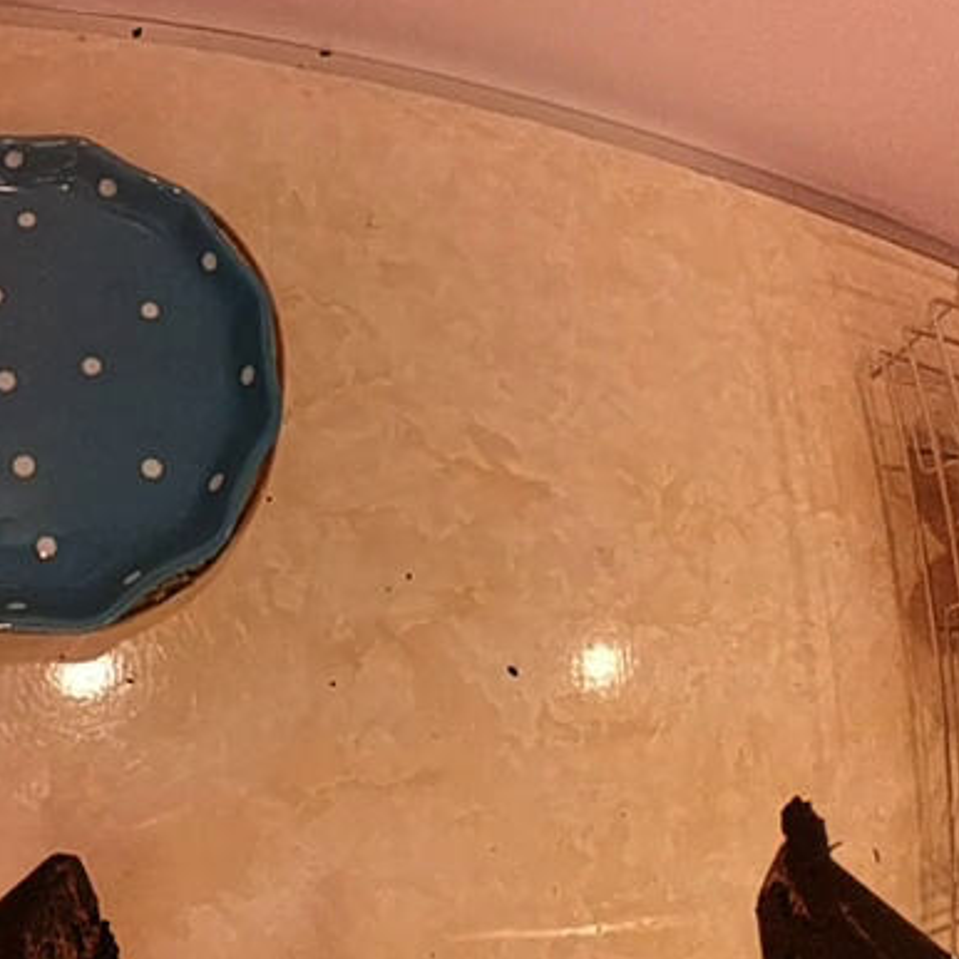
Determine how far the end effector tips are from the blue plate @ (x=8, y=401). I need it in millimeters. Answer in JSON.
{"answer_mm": 248}
